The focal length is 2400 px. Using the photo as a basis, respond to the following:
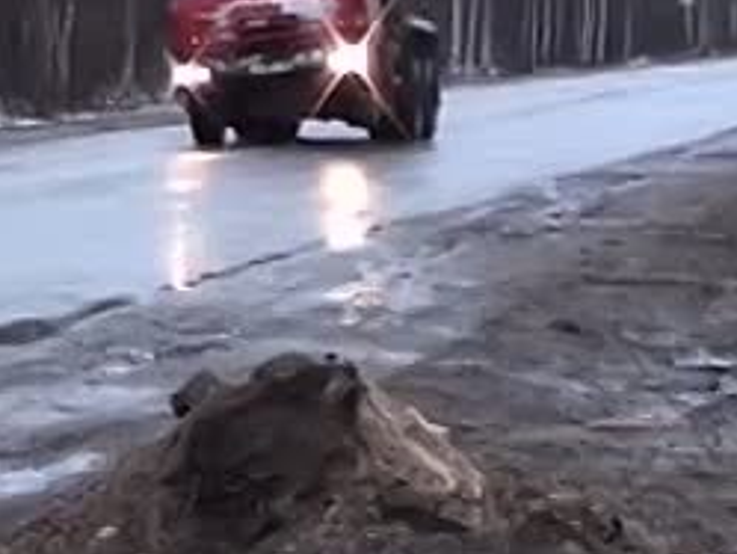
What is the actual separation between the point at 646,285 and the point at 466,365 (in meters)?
3.95

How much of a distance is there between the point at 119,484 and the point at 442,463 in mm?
1030

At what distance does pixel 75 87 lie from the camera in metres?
60.3

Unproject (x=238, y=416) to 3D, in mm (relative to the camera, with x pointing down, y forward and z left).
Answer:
(442, 7649, 413)

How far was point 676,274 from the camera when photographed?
652 inches

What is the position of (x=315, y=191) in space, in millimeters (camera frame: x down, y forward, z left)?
(-840, 23630, 521)

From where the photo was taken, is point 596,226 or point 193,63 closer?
point 596,226

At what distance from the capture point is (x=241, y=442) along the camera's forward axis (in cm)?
754

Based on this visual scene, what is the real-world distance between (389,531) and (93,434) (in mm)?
3264

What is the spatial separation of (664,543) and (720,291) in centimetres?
797

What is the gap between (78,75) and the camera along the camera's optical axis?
6408 centimetres

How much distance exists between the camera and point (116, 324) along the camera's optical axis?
13561 mm

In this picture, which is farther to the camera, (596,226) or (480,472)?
(596,226)

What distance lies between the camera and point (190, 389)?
855 centimetres

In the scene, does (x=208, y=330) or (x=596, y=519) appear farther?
(x=208, y=330)

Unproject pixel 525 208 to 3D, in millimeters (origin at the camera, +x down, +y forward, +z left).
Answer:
(-618, 21993, -1407)

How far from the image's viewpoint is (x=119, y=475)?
780 centimetres

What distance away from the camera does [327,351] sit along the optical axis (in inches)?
492

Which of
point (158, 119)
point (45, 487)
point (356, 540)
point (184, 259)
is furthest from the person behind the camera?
point (158, 119)

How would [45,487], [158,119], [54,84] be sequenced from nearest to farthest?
1. [45,487]
2. [158,119]
3. [54,84]

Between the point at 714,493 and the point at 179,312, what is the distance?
5647 mm

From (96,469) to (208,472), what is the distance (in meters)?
1.72

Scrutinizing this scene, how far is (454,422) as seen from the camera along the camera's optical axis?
33.8 ft
